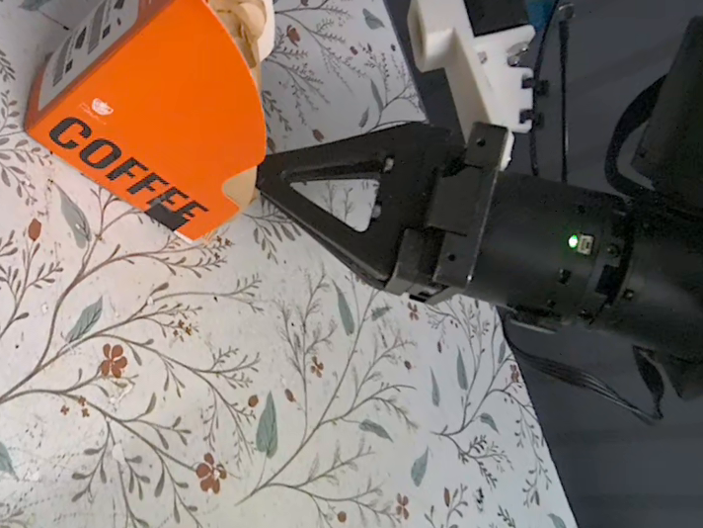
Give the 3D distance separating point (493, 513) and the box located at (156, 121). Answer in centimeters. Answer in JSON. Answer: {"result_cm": 39.4}
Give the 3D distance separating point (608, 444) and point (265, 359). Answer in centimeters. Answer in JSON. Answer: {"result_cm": 43.3}
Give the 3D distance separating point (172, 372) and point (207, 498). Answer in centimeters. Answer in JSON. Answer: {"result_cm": 5.9}
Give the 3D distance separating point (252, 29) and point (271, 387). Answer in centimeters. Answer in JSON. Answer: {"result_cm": 18.9}
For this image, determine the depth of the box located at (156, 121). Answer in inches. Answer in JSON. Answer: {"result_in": 10.9}
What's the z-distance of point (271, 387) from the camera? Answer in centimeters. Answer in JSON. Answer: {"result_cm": 38.4}
